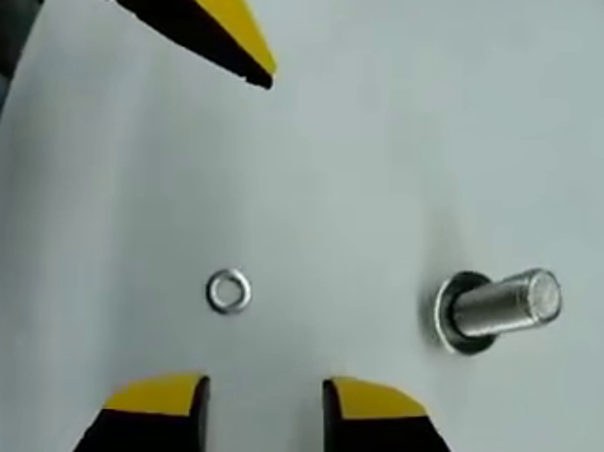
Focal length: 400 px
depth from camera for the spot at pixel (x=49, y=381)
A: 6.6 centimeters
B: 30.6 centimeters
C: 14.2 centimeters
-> C
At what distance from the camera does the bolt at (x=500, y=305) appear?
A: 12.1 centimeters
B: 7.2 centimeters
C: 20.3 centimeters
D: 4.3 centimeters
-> A
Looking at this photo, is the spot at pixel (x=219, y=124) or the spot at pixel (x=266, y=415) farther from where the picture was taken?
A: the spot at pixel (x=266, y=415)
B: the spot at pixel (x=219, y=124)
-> B
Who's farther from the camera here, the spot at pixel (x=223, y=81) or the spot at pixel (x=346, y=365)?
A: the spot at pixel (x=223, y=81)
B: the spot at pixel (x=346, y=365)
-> A
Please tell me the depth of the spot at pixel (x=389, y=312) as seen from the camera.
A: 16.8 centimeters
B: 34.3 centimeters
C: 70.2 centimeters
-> A
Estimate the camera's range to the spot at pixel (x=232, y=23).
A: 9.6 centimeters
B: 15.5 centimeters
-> A
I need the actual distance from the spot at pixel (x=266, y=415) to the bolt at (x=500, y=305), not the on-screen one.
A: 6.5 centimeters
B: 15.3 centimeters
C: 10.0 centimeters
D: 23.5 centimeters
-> C
